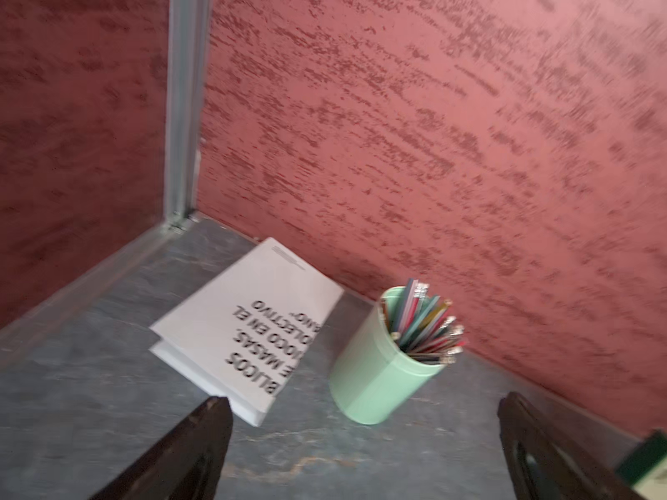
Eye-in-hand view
Prompt: Measure the width of the white book from the image.
Response: 15.6 cm

Prompt: please estimate depth for the white book
Response: 36.0 cm

Prompt: What's the depth of the mint-green pencil cup in this frame?
Response: 32.7 cm

